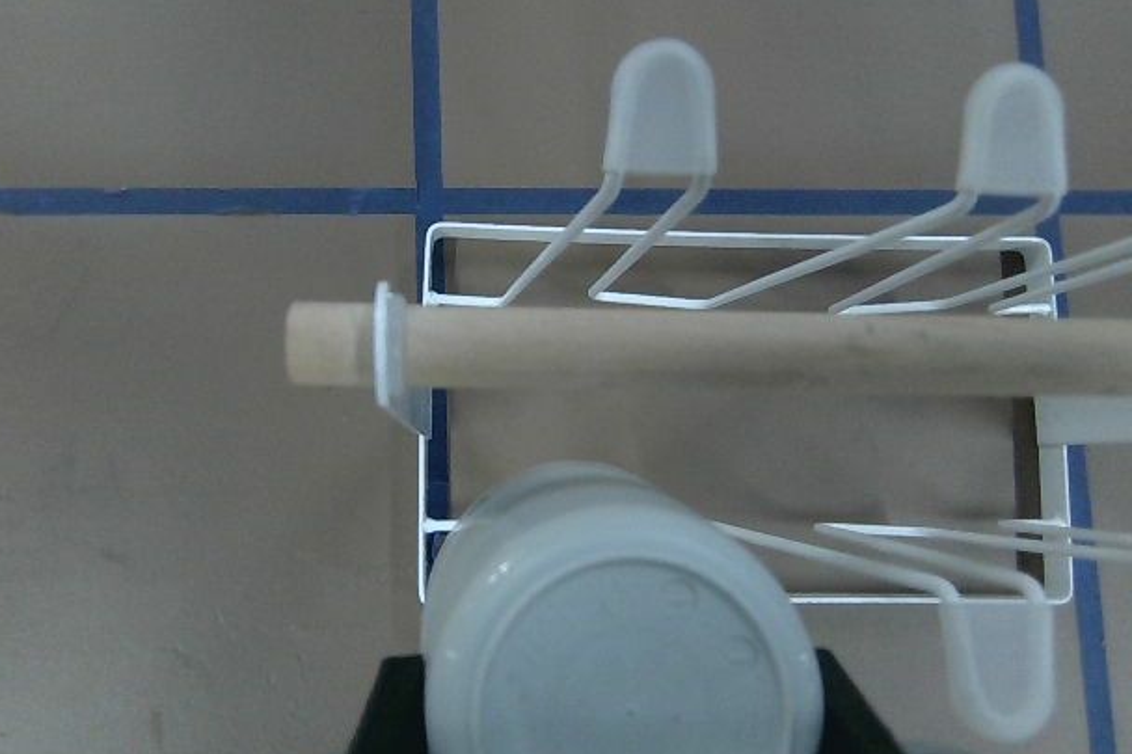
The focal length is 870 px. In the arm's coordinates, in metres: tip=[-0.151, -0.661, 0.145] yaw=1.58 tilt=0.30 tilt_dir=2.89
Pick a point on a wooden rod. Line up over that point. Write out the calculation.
Wooden rod: at (455, 345)
Where the gripper would land: (603, 693)
Error right in the image: about -0.026 m
Error up in the image: about 0.057 m
Image right, in the arm's axes = (cos(yaw), sin(yaw)) = (cos(1.58), sin(1.58)) = (-0.009, 1.000)
Image up, in the arm's axes = (-sin(yaw), cos(yaw)) = (-1.000, -0.009)
Move = error right * image right + error up * image up = -0.026 * (-0.009, 1.000) + 0.057 * (-1.000, -0.009) = (-0.057, -0.027) m
Target = tip + move = (-0.151, -0.661) + (-0.057, -0.027) = (-0.208, -0.688) m
Length of the move = sqrt((-0.057)^2 + (-0.027)^2) = 0.063 m
Lined up before the move (within 0.02 m)? 0.063 >= 0.02, so no
